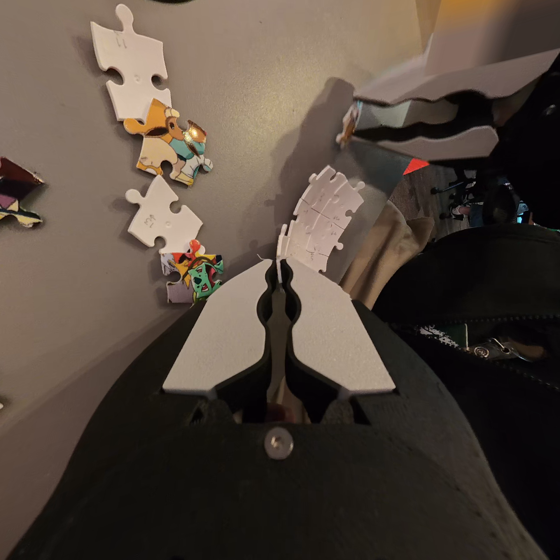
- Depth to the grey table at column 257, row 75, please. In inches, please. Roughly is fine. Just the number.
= 5
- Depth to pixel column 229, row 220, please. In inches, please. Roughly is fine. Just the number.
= 5
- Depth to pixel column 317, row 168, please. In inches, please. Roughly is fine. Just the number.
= 7
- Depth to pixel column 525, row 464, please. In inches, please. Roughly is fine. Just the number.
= 6
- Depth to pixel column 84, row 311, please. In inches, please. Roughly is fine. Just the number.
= 4
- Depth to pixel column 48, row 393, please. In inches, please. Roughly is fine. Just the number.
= 4
